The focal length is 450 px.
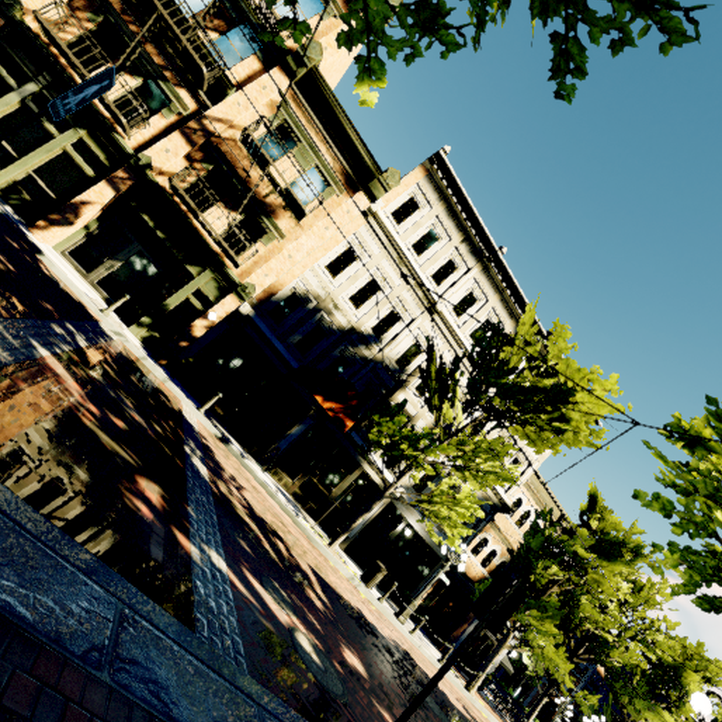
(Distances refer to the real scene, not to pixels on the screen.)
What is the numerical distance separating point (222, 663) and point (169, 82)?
1742cm

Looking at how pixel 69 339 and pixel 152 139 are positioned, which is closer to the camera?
pixel 69 339

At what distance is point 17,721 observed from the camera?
1.63m

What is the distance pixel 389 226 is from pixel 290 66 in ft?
21.6

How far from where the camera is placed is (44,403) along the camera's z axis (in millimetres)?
4598

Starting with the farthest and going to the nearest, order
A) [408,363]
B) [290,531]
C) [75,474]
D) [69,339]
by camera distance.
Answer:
[408,363] > [290,531] > [69,339] > [75,474]

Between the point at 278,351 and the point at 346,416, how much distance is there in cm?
439

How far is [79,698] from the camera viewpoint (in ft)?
6.32

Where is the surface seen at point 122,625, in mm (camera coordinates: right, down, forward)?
(-1333, 1491, 2524)

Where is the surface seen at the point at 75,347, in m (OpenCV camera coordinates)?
(-4.76, -0.21, 7.71)

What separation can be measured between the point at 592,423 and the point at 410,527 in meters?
9.63

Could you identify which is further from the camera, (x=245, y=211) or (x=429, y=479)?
(x=429, y=479)

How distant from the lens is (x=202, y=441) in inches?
450

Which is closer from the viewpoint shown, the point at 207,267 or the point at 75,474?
the point at 75,474

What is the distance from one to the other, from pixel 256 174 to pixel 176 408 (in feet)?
30.6

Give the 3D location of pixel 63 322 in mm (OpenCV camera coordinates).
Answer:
(-5479, -697, 8576)

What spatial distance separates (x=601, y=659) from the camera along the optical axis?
1961cm

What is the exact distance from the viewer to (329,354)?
18.6 m

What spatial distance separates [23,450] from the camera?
138 inches

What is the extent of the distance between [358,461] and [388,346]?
5166mm

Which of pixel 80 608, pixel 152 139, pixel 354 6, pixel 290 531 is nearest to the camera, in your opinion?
pixel 80 608

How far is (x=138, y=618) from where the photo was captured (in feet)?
8.86

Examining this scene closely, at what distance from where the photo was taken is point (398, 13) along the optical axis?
2595 millimetres
